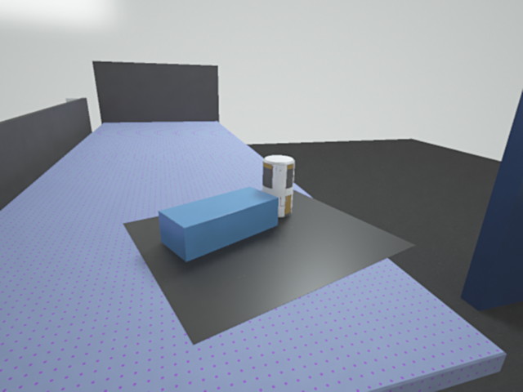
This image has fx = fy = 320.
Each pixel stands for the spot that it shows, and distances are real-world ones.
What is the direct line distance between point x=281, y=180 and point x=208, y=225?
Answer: 193 mm
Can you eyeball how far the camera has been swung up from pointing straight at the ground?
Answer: 69°
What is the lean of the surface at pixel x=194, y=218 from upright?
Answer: 90°
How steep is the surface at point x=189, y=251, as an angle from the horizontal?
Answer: 89°
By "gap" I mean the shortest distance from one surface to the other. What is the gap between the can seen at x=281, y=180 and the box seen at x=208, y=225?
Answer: 12 mm
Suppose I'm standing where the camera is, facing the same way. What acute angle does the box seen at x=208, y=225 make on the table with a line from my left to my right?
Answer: 43°
